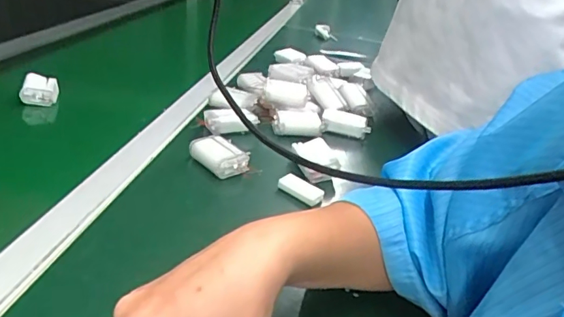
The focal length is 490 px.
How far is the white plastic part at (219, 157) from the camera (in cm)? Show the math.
Edge pixels: (193, 140), (244, 172)
Real size ≈ 6.7 cm
Apparent size = √((244 - 193)² + (172 - 140)²) = 60 px
Distance = focal length × real size / apparent size = 490 × 6.7 / 60 = 54.7 cm
